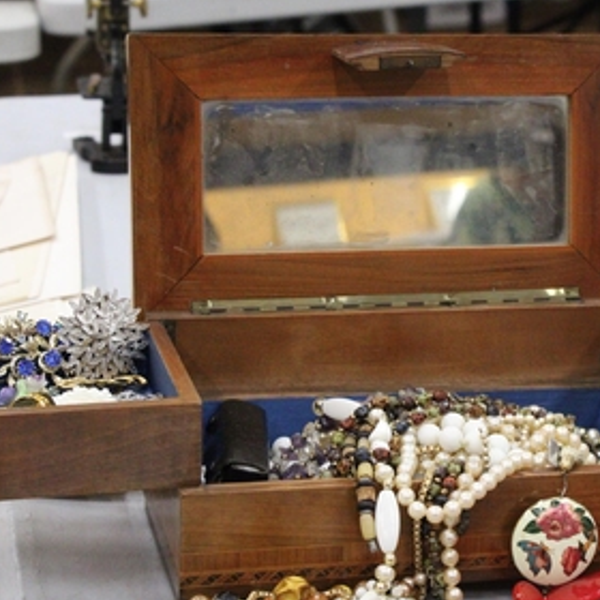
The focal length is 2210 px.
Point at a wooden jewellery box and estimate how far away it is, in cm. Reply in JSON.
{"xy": [425, 283], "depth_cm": 115.3}
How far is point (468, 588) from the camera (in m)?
1.05
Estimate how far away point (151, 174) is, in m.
1.09
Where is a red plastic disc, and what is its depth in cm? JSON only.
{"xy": [583, 590], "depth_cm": 102.0}
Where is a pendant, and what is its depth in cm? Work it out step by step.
Position in the image: (553, 541)
Edges: (526, 577), (583, 506)
Size in the image = sqrt((583 - 526)^2 + (577 - 506)^2) = 91 px
True size: about 4.2 cm
Depth = focal length * true size / size in the image = 2210 * 4.2 / 91 = 102.0 cm
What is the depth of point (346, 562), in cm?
102.0
